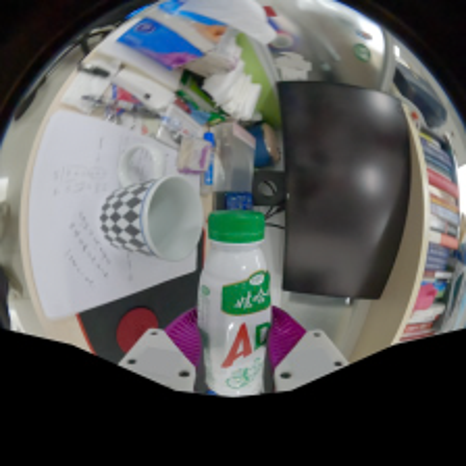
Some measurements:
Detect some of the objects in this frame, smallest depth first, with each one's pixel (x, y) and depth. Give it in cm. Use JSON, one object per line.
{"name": "checkered paper cup", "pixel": [163, 217], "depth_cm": 19.5}
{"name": "black mat", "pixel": [167, 300], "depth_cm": 28.6}
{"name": "black monitor", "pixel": [346, 154], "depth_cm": 30.9}
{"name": "clear plastic box", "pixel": [234, 169], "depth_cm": 35.5}

